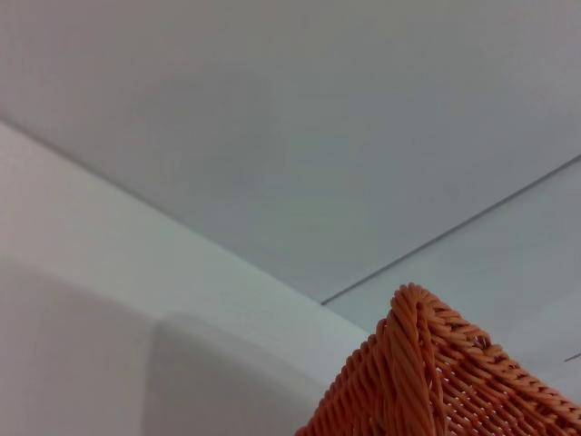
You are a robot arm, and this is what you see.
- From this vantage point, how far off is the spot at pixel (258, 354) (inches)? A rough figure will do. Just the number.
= 14
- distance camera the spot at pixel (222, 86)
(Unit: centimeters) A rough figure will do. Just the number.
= 30
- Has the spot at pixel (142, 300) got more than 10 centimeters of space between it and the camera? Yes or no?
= yes
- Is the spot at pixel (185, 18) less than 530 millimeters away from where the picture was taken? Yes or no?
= yes
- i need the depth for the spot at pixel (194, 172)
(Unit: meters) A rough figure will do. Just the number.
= 0.34
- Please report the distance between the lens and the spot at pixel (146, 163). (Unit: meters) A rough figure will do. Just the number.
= 0.33
